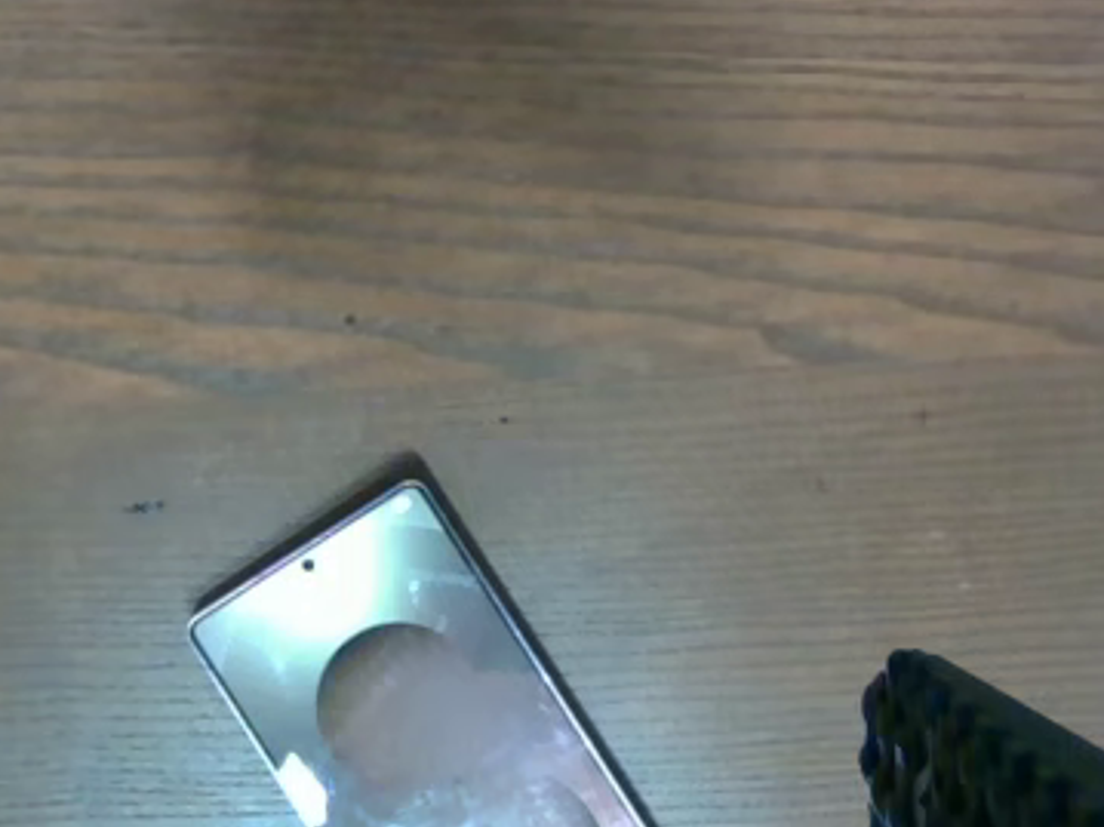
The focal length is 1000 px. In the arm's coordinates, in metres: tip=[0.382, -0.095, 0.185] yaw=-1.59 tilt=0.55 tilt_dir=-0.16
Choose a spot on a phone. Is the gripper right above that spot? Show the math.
Phone: pixel (407, 674)
Spot straight below the gripper: (380, 536)
Error right in the image ≈ 0.008 m
Error up in the image ≈ -0.038 m
Image right, in the arm's axes = (cos(yaw), sin(yaw)) = (cos(-1.59), sin(-1.59)) = (-0.019, -1.000)
Image up, in the arm's axes = (-sin(yaw), cos(yaw)) = (1.000, -0.019)
Move = error right · image right + error up · image up = 0.008 · (-0.019, -1.000) + (-0.038) · (1.000, -0.019) = (-0.038, -0.007) m
Goal = tip + move = (0.382, -0.095) + (-0.038, -0.007) = (0.344, -0.102) m
Distance to move = √((-0.038)² + (-0.007)²) = 0.039 m
Lined up (within 0.02 m)? 0.039 ≥ 0.02, so no
